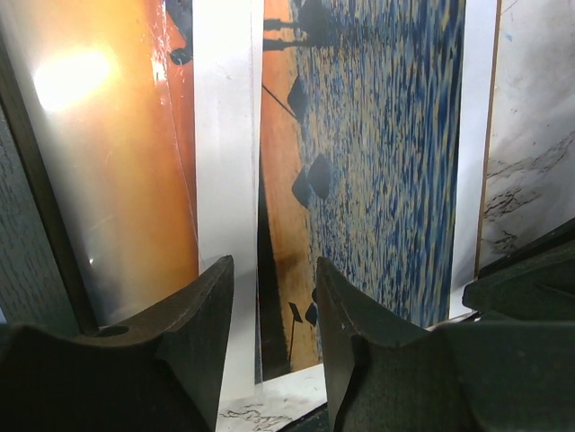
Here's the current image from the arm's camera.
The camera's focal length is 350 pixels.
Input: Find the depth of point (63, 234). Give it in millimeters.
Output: It's about 126 millimeters away.
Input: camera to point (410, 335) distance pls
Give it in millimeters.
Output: It's 71 millimeters away.
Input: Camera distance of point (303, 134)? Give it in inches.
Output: 5.7 inches or so.
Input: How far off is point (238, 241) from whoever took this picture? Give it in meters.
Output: Depth: 0.151 meters.
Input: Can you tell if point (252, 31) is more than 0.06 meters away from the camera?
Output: yes
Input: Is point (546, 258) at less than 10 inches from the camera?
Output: yes
